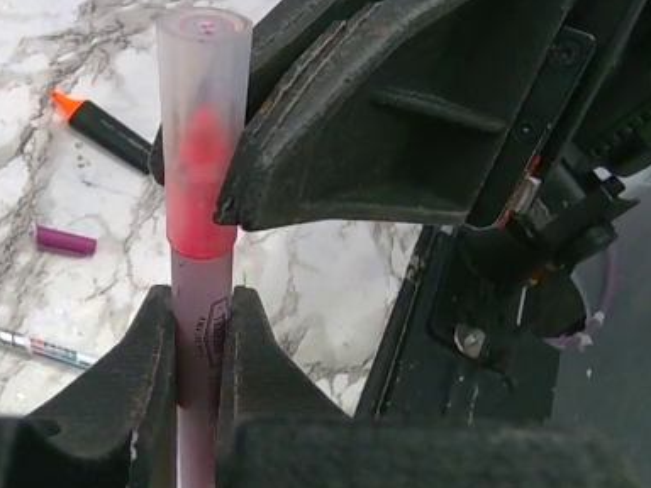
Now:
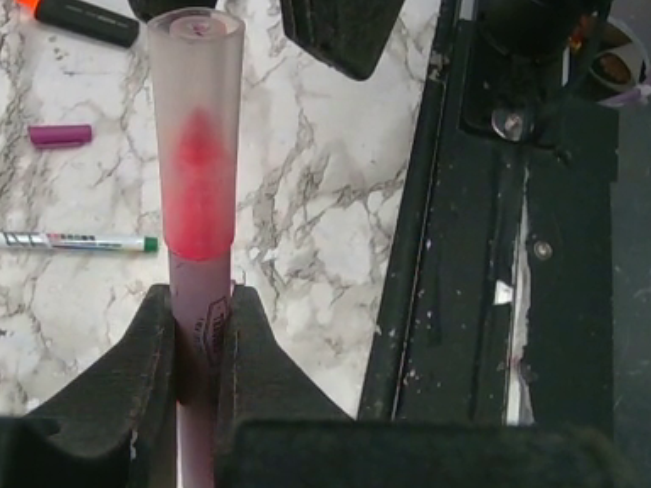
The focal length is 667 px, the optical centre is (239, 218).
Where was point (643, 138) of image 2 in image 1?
[577, 382]
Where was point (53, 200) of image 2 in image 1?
[42, 304]
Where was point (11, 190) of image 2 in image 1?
[3, 283]
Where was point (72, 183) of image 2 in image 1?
[64, 292]
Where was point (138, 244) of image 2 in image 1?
hidden
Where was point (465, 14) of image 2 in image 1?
[447, 228]
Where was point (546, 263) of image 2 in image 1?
hidden
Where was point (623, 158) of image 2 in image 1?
[557, 397]
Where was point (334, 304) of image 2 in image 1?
hidden
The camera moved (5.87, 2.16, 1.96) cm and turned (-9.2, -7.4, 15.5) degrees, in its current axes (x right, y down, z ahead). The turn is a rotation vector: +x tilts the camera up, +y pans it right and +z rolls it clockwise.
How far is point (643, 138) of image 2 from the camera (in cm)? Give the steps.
Match in image 1: (577, 382)
Lens distortion: small
Corrected for the turn = (577, 382) rotated by (9.2, 7.4, -15.5) degrees = (706, 168)
Disparity in x = 706 - 643 = 63 px
Pixels from centre = 706 - 239 = 467 px
Depth = (focal length × move right - pixels from centre × move ahead) / disparity = (667 × 5.87 - 467 × 1.96) / 63 = (3915.29 - 915.32) / 63 = 2999.97 / 63 = 47.6 cm
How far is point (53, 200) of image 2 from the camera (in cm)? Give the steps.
Match in image 1: (42, 304)
Lens distortion: small
Corrected for the turn = (42, 304) rotated by (9.2, 7.4, -15.5) degrees = (148, 233)
Disparity in x = 148 - 53 = 95 px
Pixels from centre = 148 - 239 = -91 px
Depth = (focal length × move right - pixels from centre × move ahead) / disparity = (667 × 5.87 - (-91) × 1.96) / 95 = (3915.29 - (-178.36)) / 95 = 4093.65 / 95 = 43.1 cm
